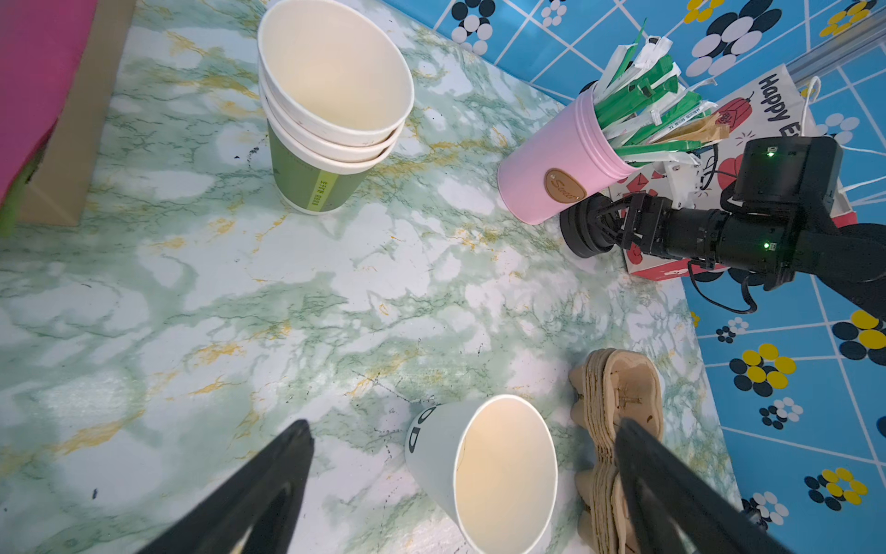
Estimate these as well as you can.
To point right at the paper cup near column 481, row 456, I need to shift 0.9 in to the right and 7.6 in down.
Moving straight along its axis, the tool tip reaches the level of the paper cup near column 481, row 456 after 4.6 in.
